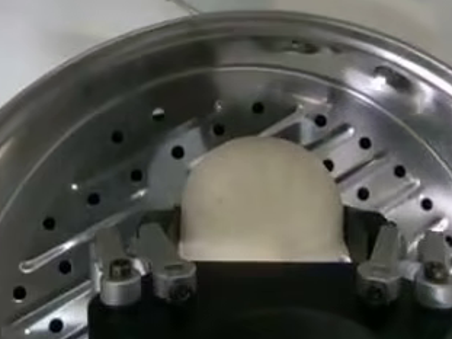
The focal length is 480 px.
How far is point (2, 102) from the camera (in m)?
0.40
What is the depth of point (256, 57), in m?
0.25
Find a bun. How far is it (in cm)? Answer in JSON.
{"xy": [256, 205], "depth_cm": 22.6}
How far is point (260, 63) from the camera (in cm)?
25.4
